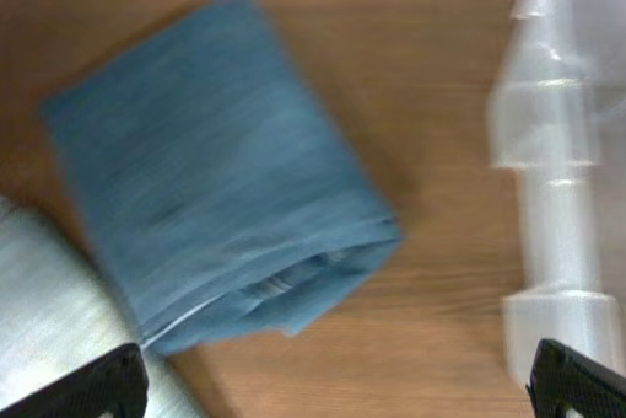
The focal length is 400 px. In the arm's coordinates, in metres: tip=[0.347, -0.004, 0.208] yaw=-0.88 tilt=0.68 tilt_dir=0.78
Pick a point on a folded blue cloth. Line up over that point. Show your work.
Folded blue cloth: pixel (212, 210)
Going straight down, the gripper lands at: (361, 330)
Gap right in the image ≈ -0.100 m
Gap up in the image ≈ 0.079 m
Image right, in the arm's axes = (cos(yaw), sin(yaw)) = (cos(-0.88), sin(-0.88)) = (0.637, -0.771)
Image up, in the arm's axes = (-sin(yaw), cos(yaw)) = (0.771, 0.637)
Move = gap right * image right + gap up * image up = -0.100 * (0.637, -0.771) + 0.079 * (0.771, 0.637) = (-0.003, 0.127) m
Goal = tip + move = (0.347, -0.004) + (-0.003, 0.127) = (0.344, 0.123) m
Length of the move = sqrt((-0.003)^2 + 0.127^2) = 0.127 m
Lined up already (within 0.02 m)? 0.127 >= 0.02, so no
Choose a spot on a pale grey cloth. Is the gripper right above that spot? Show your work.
Pale grey cloth: pixel (23, 321)
Going straight down, the gripper lands at: (361, 330)
Gap right in the image ≈ -0.238 m
Gap up in the image ≈ 0.002 m
Image right, in the arm's axes = (cos(yaw), sin(yaw)) = (cos(-0.88), sin(-0.88)) = (0.637, -0.771)
Image up, in the arm's axes = (-sin(yaw), cos(yaw)) = (0.771, 0.637)
Move = gap right * image right + gap up * image up = -0.238 * (0.637, -0.771) + 0.002 * (0.771, 0.637) = (-0.150, 0.185) m
Goal = tip + move = (0.347, -0.004) + (-0.150, 0.185) = (0.197, 0.181) m
Length of the move = sqrt((-0.150)^2 + 0.185^2) = 0.238 m
Lined up (within 0.02 m)? 0.238 >= 0.02, so no
